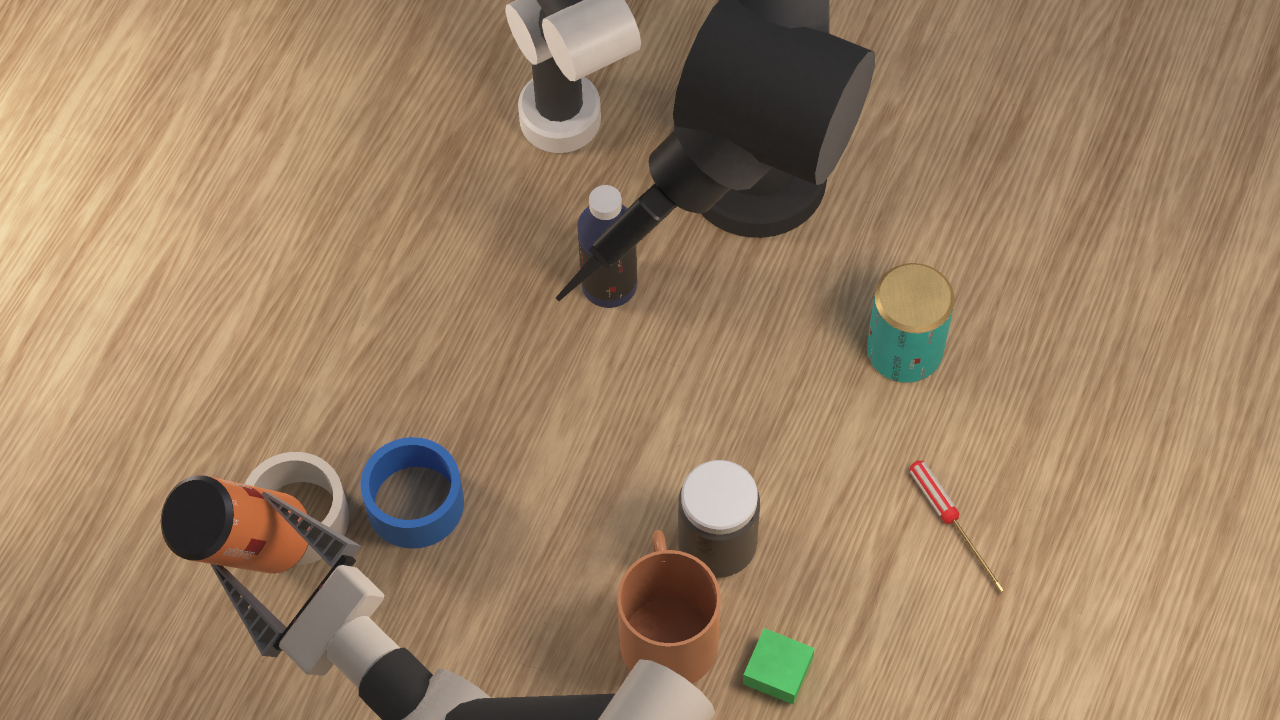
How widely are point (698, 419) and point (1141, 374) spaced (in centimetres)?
42.8

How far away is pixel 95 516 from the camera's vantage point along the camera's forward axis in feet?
7.30

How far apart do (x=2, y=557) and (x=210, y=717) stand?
10.21 inches

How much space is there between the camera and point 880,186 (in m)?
2.38

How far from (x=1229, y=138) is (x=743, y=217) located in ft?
1.67

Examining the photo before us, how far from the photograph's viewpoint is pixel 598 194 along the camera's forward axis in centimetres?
219.3

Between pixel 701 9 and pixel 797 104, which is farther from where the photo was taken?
pixel 701 9

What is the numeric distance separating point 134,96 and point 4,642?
1.966ft

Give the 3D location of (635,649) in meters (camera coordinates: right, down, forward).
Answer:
(-0.004, 0.254, 2.079)

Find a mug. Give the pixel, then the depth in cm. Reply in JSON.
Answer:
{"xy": [669, 612], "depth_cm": 216.8}

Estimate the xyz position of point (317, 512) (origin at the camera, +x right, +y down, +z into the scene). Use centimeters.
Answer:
(-30.2, 14.3, 222.3)

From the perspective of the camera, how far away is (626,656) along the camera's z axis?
83.65 inches

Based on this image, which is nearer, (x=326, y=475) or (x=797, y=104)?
(x=797, y=104)

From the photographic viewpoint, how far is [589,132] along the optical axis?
94.06 inches

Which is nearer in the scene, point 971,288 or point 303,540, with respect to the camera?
point 303,540

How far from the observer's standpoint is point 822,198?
7.770 feet

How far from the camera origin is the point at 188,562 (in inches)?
86.66

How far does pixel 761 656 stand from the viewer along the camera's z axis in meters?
2.12
